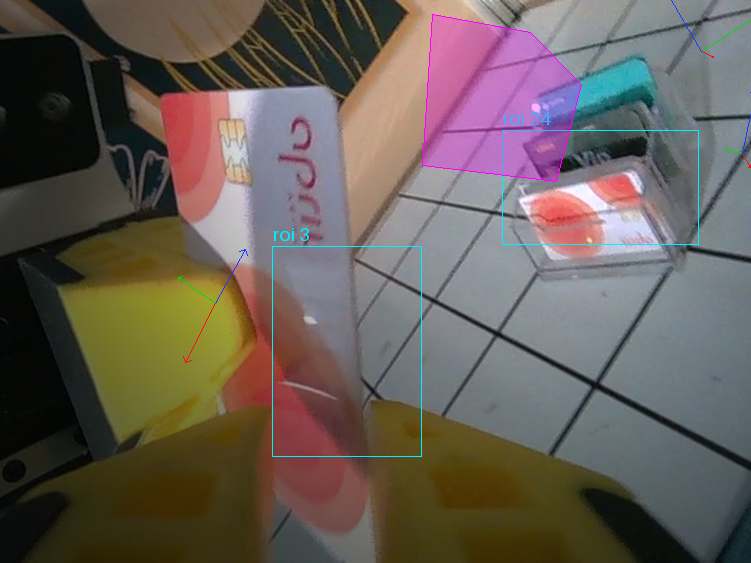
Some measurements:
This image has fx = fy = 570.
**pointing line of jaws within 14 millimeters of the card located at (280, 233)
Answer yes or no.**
no

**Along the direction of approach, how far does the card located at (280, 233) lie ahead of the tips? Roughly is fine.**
~14 millimeters

